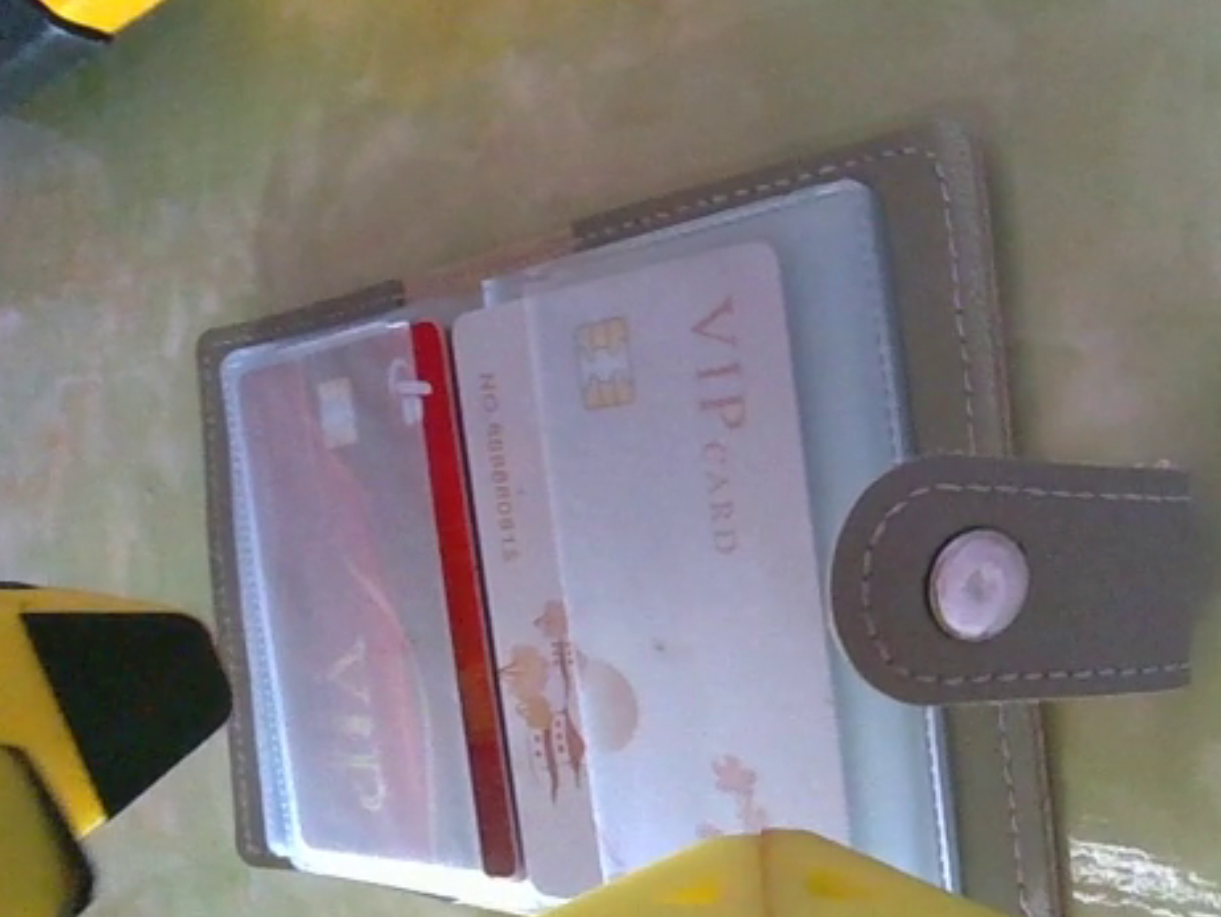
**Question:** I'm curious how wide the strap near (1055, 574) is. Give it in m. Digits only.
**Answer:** 0.022

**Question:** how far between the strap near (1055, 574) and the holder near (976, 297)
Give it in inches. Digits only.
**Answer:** 1.4

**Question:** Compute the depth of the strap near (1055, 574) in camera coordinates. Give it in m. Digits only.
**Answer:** 0.095

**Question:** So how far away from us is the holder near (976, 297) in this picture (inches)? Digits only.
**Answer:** 4.6

